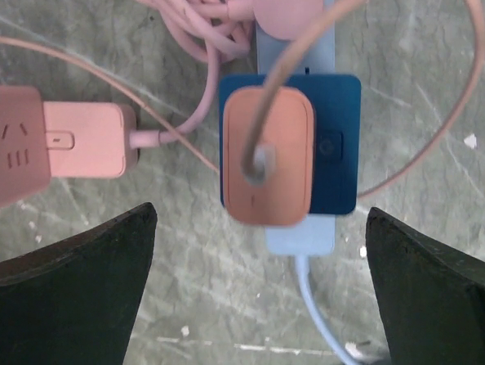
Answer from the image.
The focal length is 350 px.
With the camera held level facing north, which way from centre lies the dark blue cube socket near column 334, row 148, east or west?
East
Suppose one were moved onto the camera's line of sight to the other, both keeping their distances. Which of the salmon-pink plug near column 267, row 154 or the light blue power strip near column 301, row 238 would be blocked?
The light blue power strip
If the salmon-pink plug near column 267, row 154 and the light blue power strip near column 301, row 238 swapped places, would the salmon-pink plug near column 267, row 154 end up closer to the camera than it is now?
No
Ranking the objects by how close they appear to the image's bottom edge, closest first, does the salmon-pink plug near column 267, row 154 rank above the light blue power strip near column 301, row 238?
No
